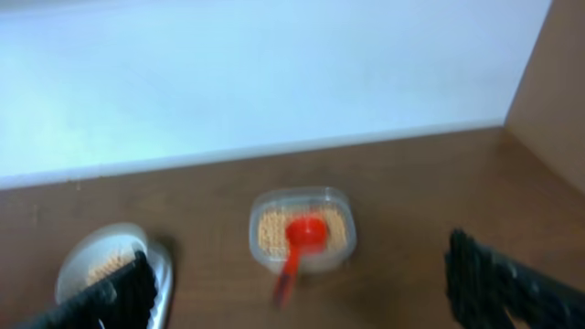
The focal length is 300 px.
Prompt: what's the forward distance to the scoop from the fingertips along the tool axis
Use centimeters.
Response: approximately 28.0 cm

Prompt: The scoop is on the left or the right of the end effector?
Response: right

